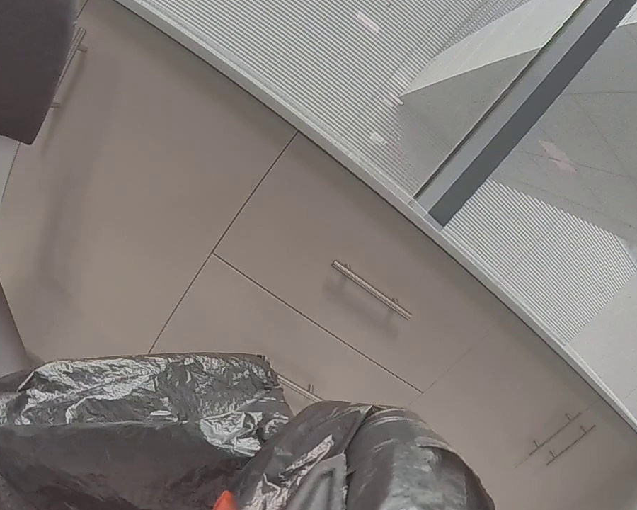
Seen from the camera, of the surface at (317, 382) and the surface at (374, 231) the further one is the surface at (317, 382).
In camera coordinates, the surface at (549, 246) has a depth of 106.0 centimetres.
Depth comparison of the surface at (386, 125) and the surface at (71, 137): the farther is the surface at (386, 125).
The straight-line distance between the surface at (386, 125) and the surface at (25, 215) is 90.7 centimetres.
